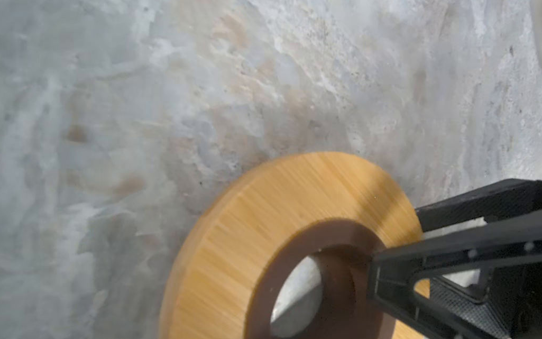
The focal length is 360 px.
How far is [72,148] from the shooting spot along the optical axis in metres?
0.103

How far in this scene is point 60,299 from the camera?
0.333 ft

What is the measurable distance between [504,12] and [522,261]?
183 mm

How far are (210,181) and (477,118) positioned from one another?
165mm

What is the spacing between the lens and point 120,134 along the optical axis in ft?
0.356

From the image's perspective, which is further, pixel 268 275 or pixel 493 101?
pixel 493 101

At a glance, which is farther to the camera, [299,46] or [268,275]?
[299,46]

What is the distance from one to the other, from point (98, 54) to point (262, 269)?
0.071 meters

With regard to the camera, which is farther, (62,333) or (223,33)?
(223,33)

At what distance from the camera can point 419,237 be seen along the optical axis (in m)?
0.130

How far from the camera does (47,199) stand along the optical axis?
0.330 ft

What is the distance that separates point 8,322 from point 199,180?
57 millimetres

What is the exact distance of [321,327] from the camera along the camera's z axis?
0.134 metres

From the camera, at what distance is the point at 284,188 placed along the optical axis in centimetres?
10.3

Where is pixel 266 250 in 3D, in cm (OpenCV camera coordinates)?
(-0.1, 2.2, 10.0)

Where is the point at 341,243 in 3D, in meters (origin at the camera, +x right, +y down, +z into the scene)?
(0.023, 0.023, 0.113)

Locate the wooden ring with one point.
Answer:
(220, 282)

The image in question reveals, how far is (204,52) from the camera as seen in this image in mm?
120
